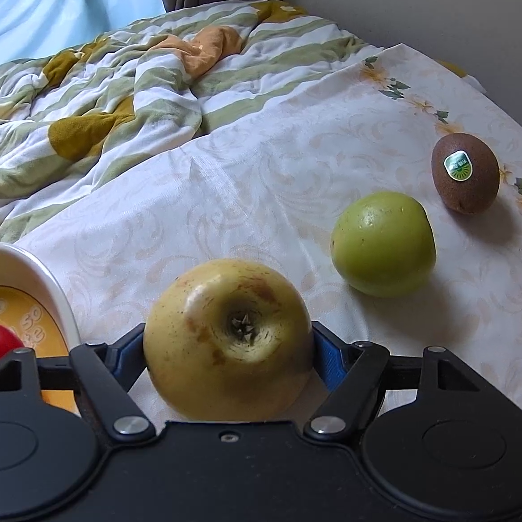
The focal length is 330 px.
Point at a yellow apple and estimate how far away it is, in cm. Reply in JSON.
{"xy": [228, 335], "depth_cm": 10.8}
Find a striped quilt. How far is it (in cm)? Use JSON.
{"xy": [51, 127], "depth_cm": 50.6}
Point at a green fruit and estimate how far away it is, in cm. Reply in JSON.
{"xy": [381, 238], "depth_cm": 13.5}
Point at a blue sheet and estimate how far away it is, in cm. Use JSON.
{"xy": [24, 12], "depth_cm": 79.8}
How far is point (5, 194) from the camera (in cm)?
48.6
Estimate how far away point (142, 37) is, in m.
0.746
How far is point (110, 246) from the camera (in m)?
0.197
